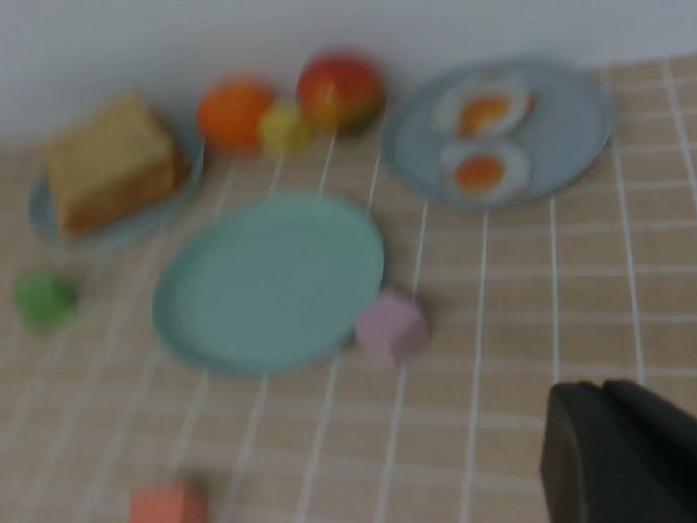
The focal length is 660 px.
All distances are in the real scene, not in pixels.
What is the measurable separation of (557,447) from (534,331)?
35.5 cm

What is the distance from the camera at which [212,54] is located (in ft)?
2.12

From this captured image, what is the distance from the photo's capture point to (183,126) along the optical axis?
0.68 m

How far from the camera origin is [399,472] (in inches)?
15.80

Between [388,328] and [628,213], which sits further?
[628,213]

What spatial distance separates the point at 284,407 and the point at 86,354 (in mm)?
182

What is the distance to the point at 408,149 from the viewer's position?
0.58 metres

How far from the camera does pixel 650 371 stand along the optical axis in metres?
0.40

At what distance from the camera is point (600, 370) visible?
0.41m

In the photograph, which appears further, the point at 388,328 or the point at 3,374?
the point at 3,374

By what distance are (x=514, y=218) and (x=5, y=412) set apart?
41.7 centimetres

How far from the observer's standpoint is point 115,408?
0.48m

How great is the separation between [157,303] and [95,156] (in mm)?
180

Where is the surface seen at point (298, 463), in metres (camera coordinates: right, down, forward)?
(-0.032, 0.130, 0.420)

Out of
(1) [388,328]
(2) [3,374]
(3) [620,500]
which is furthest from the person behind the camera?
(2) [3,374]

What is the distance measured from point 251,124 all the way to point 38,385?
29.4cm

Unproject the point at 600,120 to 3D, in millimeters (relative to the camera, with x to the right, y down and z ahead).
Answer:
(201, -112, 536)

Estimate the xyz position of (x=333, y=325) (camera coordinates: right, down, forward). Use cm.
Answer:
(-1.1, 4.7, 47.9)

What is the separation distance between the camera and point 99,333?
0.53 metres

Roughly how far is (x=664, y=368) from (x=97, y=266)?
0.46 metres

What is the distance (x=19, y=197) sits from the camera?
0.68m

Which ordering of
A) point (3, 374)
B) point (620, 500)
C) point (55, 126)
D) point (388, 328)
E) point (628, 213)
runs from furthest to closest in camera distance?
point (55, 126)
point (3, 374)
point (628, 213)
point (388, 328)
point (620, 500)

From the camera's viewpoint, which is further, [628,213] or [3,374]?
[3,374]
